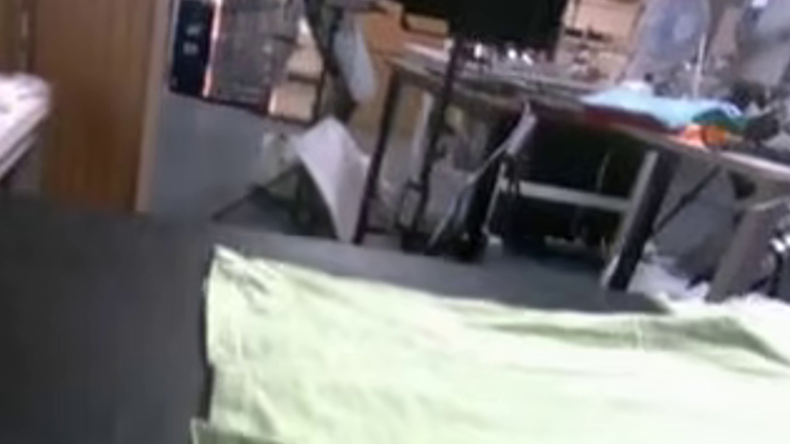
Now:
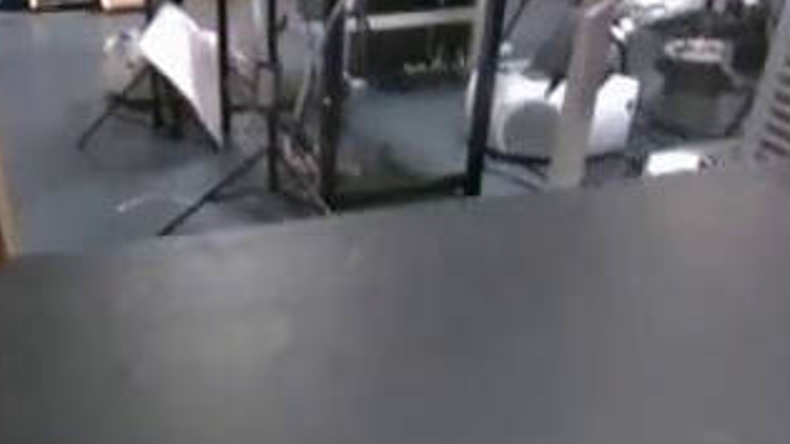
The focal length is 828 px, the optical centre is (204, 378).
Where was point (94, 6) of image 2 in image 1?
[260, 109]
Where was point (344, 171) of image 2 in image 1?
hidden
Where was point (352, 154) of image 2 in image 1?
hidden
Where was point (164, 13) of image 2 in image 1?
[326, 123]
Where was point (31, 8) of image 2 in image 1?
[202, 96]
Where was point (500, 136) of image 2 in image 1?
hidden
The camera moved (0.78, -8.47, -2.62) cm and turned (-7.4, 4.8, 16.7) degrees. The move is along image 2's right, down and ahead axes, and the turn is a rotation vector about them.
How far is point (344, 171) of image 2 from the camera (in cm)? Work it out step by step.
In image 1: hidden, so can't triangulate
Depth ≈ 292.2 cm
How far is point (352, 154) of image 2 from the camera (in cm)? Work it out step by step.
In image 1: hidden, so can't triangulate
Depth ≈ 306.7 cm
